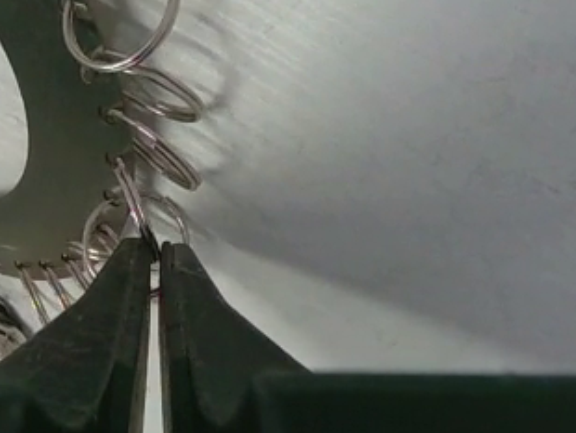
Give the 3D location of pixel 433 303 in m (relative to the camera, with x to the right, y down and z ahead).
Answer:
(0.026, 0.016, 0.143)

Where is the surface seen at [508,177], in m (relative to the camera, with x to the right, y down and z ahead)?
(0.033, -0.006, 0.118)

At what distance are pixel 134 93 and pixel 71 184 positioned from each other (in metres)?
0.035

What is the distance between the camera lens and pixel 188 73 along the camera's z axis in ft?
0.426

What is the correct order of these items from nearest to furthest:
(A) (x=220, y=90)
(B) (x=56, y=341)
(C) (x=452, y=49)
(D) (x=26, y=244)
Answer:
(B) (x=56, y=341)
(C) (x=452, y=49)
(A) (x=220, y=90)
(D) (x=26, y=244)

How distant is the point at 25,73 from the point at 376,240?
0.254ft

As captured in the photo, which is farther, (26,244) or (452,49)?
(26,244)

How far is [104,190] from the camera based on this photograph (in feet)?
0.518

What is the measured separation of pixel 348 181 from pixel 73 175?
65mm

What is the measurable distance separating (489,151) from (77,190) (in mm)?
90

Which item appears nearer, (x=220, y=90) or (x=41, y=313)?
(x=220, y=90)

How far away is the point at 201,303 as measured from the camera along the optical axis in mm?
104

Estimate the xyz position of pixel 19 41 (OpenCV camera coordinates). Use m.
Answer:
(-0.053, -0.035, 0.138)

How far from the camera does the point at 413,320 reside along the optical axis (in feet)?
0.485

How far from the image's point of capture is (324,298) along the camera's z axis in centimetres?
15.4

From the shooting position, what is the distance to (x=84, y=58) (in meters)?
0.132

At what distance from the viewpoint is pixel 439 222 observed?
129 mm

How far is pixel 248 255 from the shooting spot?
0.156 m

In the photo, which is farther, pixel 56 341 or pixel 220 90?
pixel 220 90

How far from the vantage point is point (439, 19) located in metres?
0.106

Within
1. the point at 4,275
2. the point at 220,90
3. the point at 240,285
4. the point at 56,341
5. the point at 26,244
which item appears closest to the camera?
the point at 56,341
